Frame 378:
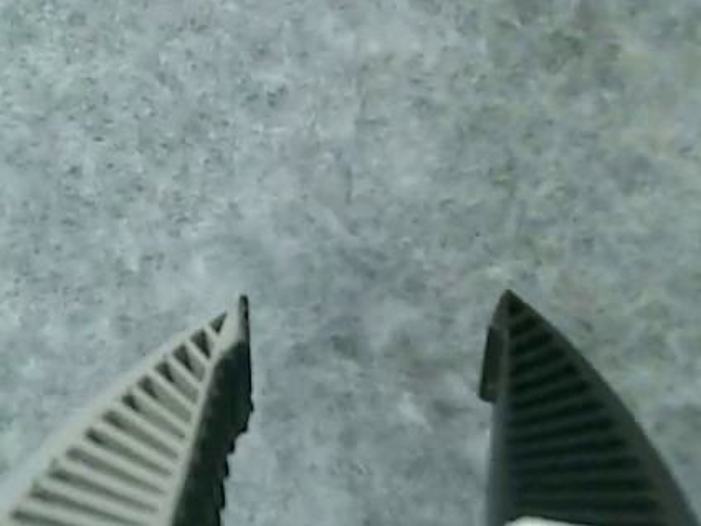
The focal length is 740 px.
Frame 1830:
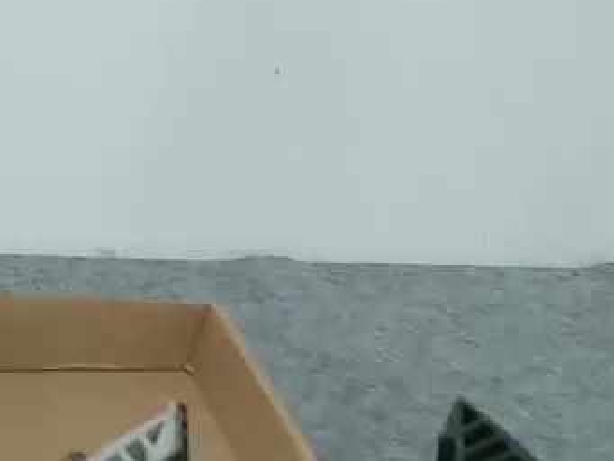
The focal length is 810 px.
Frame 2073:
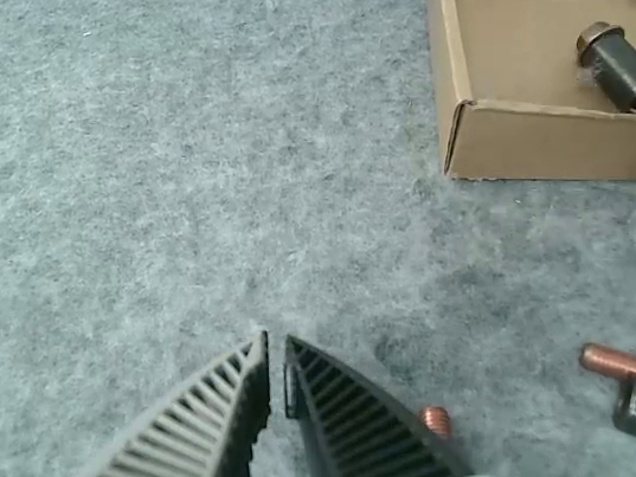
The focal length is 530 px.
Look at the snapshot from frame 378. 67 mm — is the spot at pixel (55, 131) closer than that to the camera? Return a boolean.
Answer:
false
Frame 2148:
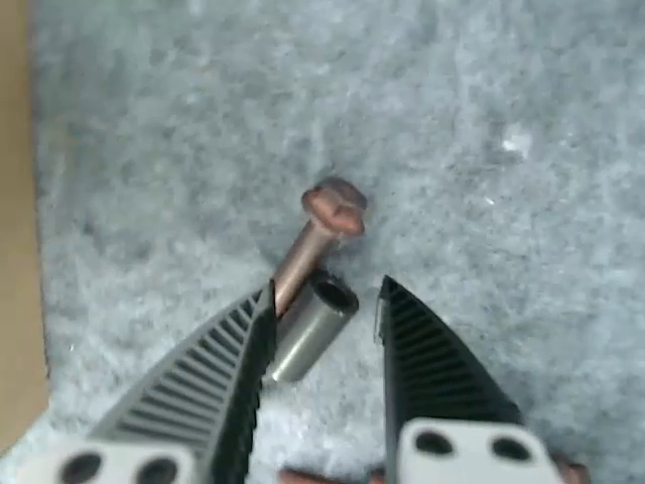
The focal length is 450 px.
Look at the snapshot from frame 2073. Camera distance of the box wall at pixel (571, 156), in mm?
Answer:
189
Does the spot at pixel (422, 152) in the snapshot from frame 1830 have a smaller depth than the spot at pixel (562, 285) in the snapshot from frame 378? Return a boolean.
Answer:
false
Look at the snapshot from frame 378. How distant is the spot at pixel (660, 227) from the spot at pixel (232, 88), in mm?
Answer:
95
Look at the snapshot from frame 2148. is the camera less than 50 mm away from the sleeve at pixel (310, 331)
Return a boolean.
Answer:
false
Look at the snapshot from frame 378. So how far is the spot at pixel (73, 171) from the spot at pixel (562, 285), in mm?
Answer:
103
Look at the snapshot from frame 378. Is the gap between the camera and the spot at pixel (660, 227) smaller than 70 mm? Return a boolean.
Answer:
false
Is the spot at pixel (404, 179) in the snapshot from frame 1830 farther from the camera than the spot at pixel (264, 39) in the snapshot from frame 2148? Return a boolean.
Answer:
true
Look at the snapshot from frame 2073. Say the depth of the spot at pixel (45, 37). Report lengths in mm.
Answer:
250
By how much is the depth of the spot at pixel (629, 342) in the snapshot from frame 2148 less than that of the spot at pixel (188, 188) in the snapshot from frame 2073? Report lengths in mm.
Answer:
67
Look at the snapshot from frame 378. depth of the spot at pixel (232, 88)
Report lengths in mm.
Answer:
150
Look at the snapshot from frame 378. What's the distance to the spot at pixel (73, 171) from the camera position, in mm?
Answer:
149
